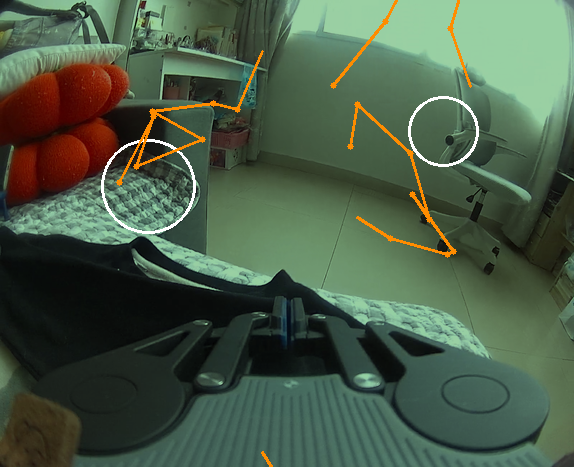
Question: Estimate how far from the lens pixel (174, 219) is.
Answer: about 464 mm

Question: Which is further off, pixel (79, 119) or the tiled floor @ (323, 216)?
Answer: the tiled floor @ (323, 216)

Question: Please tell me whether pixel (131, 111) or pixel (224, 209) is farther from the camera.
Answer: pixel (224, 209)

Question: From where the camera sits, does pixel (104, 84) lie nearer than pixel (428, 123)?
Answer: yes

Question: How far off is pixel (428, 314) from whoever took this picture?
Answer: about 260 mm

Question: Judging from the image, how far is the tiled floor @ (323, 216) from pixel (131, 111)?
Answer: about 1048 mm

